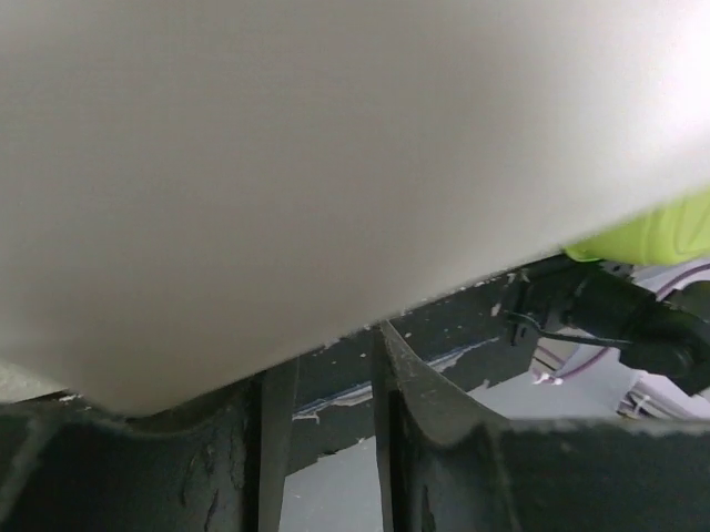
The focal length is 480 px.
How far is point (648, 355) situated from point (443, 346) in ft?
0.577

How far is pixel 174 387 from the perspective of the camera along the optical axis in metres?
0.085

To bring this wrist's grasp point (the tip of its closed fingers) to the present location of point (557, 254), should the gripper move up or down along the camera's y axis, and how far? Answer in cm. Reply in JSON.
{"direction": "up", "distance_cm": 2.9}

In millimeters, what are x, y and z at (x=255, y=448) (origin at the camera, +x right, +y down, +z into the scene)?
(-18, 33, 86)

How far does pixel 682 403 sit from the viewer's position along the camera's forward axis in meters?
0.675

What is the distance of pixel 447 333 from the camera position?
38.9cm

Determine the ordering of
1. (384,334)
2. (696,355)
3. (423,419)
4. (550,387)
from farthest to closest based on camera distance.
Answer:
(550,387) > (696,355) > (384,334) > (423,419)

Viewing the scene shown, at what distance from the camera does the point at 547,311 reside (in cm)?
44.9

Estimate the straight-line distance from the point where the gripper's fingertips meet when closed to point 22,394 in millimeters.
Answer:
168

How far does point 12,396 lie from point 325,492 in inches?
9.42

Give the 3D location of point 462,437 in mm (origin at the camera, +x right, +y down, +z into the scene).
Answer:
(9, 15, 42)

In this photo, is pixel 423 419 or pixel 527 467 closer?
pixel 527 467

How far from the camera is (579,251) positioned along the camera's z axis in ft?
1.427

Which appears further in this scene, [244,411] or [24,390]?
[24,390]

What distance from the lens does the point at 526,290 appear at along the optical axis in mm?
424

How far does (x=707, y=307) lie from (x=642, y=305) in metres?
0.047

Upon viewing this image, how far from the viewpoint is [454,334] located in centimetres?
39.6

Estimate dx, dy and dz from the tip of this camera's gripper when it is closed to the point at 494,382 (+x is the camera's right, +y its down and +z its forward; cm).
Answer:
(14.2, 9.5, 31.5)

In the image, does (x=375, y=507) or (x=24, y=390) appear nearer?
(x=24, y=390)

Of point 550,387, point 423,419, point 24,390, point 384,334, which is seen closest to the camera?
point 423,419

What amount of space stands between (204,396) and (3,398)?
0.191 metres

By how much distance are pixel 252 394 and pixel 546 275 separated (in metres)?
0.394

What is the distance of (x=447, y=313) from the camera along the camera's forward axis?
380mm

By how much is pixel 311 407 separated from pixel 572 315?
0.921 ft

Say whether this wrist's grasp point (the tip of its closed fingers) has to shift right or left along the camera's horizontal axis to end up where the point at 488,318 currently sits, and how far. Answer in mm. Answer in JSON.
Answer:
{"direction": "right", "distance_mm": 123}

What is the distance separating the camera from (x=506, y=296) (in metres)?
0.419

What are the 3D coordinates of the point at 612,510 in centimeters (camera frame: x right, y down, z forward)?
(1.6, 1.6, 3.0)
